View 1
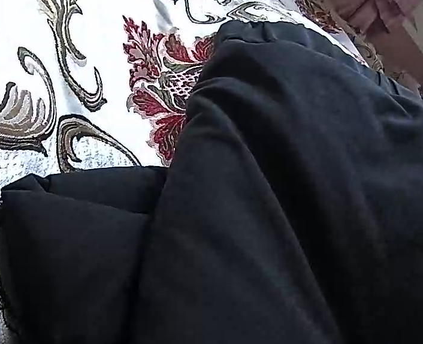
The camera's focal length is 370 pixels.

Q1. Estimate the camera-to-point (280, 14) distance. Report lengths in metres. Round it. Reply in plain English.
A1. It's about 0.39 metres away.

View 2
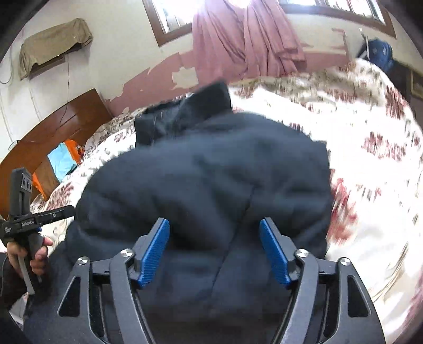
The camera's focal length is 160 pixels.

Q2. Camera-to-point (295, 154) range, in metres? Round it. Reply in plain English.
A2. The depth is 0.18 metres.

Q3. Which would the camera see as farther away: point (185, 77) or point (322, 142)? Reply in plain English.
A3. Point (185, 77) is deeper.

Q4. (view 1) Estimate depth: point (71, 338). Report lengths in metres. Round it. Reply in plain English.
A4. 0.08 metres from the camera.

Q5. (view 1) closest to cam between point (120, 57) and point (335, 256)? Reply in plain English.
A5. The nearer one is point (335, 256).

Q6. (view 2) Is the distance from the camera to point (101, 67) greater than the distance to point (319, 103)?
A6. Yes.

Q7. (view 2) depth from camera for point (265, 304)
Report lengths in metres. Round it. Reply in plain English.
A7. Approximately 0.09 metres.

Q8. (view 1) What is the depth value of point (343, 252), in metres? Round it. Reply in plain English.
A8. It's about 0.11 metres away.

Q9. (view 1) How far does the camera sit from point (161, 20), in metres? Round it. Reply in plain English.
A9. It's about 0.28 metres away.

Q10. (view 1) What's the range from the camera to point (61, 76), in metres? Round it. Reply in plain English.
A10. Roughly 0.15 metres.

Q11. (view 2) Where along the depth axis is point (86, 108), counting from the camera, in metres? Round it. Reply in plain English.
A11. 1.10 metres from the camera.

